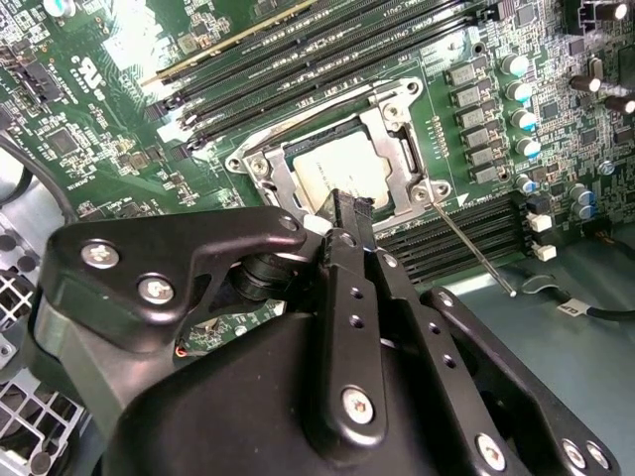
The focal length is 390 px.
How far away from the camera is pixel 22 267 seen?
0.243 m

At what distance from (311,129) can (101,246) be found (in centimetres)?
13.5

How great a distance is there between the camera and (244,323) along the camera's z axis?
0.839 feet

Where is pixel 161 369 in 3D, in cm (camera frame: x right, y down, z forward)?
(-2.7, 2.3, 6.8)

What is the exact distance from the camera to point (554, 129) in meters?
0.192

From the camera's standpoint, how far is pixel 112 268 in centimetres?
6.9

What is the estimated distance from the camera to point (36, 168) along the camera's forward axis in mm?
195

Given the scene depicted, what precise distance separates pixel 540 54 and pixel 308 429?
19.0 centimetres

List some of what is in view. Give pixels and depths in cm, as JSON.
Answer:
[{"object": "cpu cover", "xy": [394, 145], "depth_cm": 18.9}]

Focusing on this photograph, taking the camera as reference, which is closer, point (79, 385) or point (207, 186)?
point (79, 385)

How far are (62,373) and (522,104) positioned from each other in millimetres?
205

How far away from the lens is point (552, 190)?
0.208 metres

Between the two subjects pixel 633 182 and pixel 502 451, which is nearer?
pixel 502 451

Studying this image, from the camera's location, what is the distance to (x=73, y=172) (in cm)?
20.3

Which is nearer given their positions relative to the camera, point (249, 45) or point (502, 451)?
point (502, 451)

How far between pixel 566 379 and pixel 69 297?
7.55 inches

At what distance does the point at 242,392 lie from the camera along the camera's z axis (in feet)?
0.209

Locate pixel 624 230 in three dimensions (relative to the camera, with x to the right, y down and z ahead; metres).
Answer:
(0.173, -0.003, 0.218)
